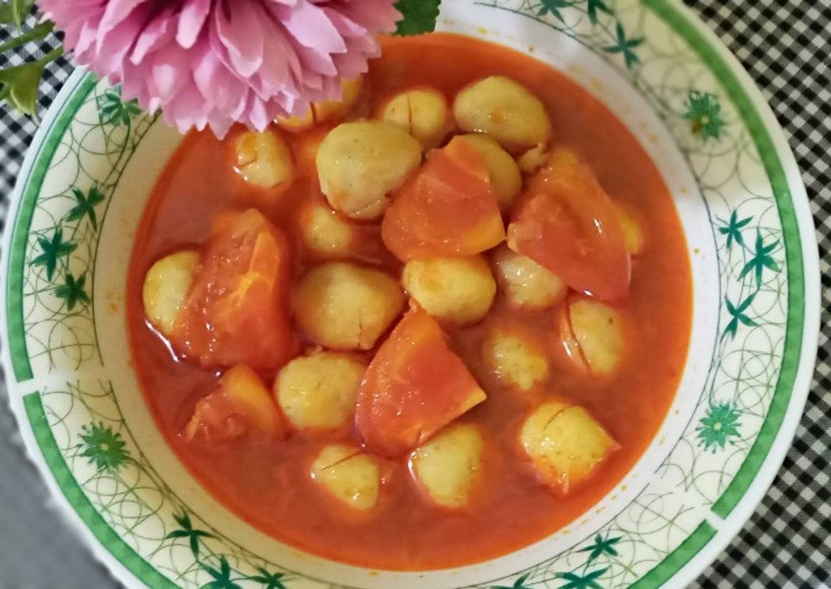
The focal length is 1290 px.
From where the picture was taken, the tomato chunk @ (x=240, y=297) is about 344 mm away.
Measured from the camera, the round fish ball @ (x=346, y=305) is 348 mm away.
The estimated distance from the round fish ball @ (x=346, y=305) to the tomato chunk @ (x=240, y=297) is 28 mm.
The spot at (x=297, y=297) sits 356 mm from the camera.
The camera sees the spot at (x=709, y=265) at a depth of 357 mm.
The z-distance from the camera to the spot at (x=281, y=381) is 352 mm.
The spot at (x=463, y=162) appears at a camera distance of 345 mm.
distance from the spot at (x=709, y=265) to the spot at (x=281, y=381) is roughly 122 mm
